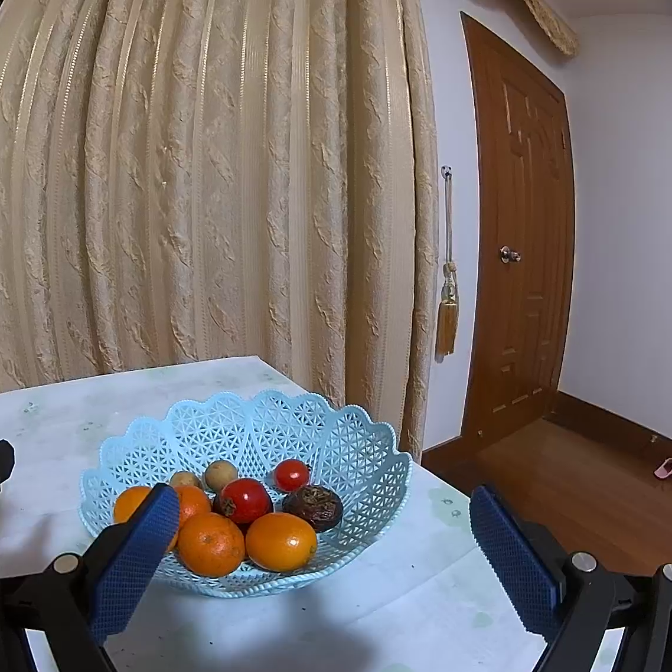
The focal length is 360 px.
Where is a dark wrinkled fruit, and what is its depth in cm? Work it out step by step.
Pixel: (314, 508)
Edges: (291, 491), (340, 521)
Apparent size = √((340 - 291)² + (521 - 491)²) = 57 px
True size ≈ 3.8 cm
Depth = focal length × true size / apparent size = 360 × 3.8 / 57 = 24.0 cm
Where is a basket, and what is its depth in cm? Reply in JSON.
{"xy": [355, 436], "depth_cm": 28.1}
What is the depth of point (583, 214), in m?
1.56
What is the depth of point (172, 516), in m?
0.10
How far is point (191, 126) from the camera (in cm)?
54.6
